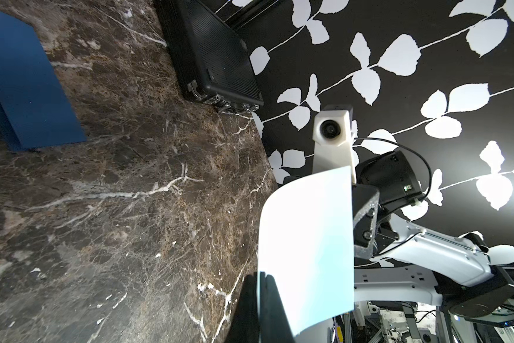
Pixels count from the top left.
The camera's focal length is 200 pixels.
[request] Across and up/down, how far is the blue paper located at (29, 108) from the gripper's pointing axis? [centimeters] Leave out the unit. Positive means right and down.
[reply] [-22.5, -5.3]
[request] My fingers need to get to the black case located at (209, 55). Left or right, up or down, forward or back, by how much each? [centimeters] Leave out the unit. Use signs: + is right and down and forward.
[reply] [-10.7, -10.3, +39.8]
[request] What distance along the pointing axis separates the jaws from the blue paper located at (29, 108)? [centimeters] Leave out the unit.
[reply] 13.3
